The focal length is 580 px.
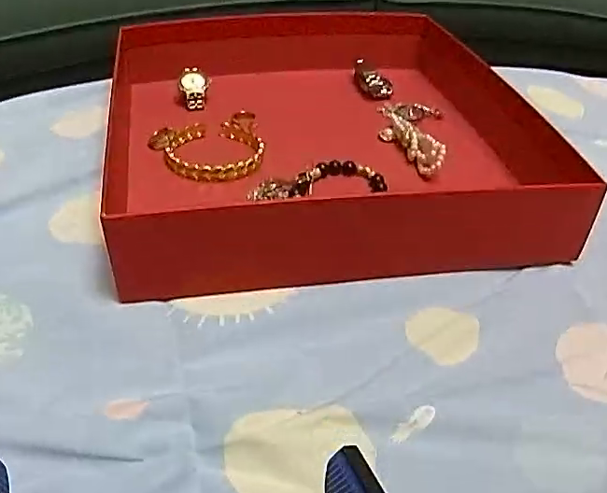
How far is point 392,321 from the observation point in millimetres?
249

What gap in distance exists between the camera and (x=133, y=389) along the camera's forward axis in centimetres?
21.3

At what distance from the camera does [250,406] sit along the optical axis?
211mm

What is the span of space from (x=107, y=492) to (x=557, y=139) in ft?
0.916

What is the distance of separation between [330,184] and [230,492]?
0.189 metres

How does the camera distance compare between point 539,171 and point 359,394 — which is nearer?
point 359,394

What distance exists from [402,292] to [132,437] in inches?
5.33

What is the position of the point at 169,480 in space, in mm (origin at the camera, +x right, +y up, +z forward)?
(-44, -81, 184)

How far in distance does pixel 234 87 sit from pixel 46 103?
5.53 inches

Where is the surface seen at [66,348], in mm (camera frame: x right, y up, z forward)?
(-98, -42, 225)

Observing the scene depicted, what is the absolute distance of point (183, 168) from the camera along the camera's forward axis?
1.051 feet

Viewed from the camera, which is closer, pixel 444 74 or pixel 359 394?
pixel 359 394

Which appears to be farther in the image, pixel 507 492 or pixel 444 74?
pixel 444 74

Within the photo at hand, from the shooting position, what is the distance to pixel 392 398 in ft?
0.719

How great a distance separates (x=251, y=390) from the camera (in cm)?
21.7

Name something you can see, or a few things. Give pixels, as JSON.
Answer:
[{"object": "small gold ring", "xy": [239, 119]}]

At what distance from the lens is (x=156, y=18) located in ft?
2.733

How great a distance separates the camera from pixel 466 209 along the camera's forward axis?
25.0 cm
